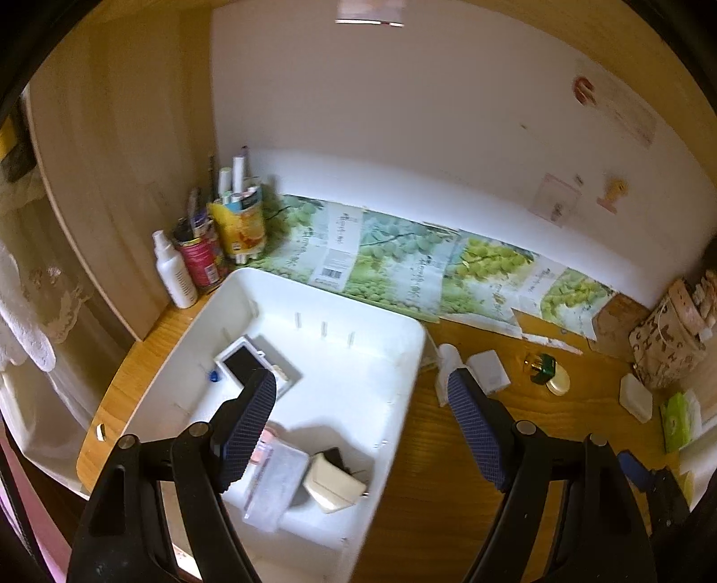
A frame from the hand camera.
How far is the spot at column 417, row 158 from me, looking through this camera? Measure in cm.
The spot at column 417, row 158 sits about 33.5 centimetres away.
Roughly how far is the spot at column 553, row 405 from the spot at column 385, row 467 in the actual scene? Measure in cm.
Around 29.8 centimetres, point to point.
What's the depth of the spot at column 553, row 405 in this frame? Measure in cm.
31.8 centimetres, roughly.
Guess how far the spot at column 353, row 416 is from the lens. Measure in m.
It's roughly 0.299 metres from the lens.
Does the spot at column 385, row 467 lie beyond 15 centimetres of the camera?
yep
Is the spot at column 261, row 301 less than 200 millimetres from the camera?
nope
